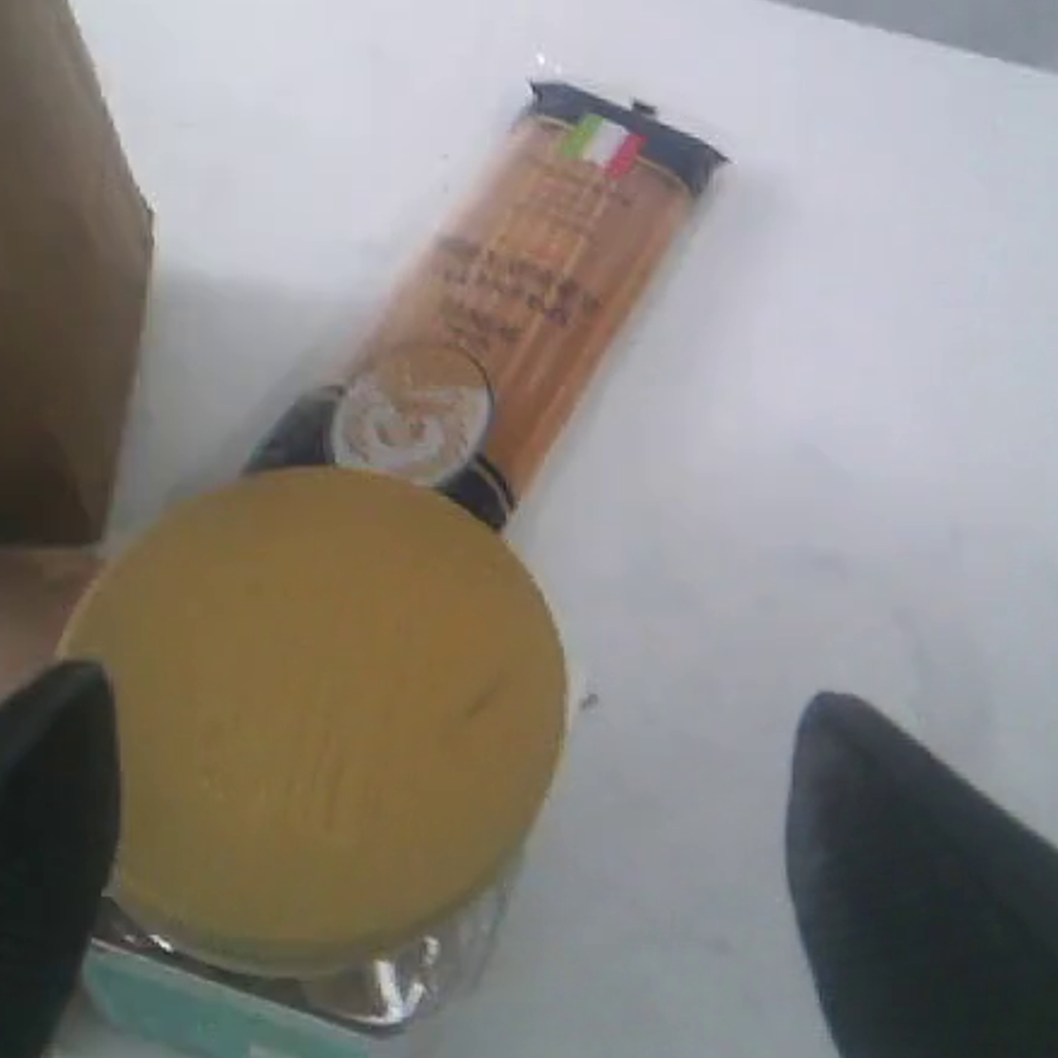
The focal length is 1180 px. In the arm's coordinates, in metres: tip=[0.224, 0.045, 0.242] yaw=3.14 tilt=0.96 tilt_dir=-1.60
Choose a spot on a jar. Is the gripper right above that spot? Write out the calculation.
Jar: pixel (326, 695)
Where the gripper would land: (429, 952)
Gap right in the picture ≈ -0.019 m
Gap up in the picture ≈ 0.040 m
Picture right, in the arm's axes = (cos(yaw), sin(yaw)) = (cos(3.14), sin(3.14)) = (-1.000, 0.002)
Picture up, in the arm's axes = (-sin(yaw), cos(yaw)) = (-0.002, -1.000)
Move = gap right · picture right + gap up · picture up = -0.019 · (-1.000, 0.002) + 0.040 · (-0.002, -1.000) = (0.019, -0.040) m
Goal = tip + move = (0.224, 0.045) + (0.019, -0.040) = (0.243, 0.005) m
Distance to move = √(0.019² + (-0.040)²) = 0.044 m
Lined up (within 0.02 m)? 0.044 ≥ 0.02, so no
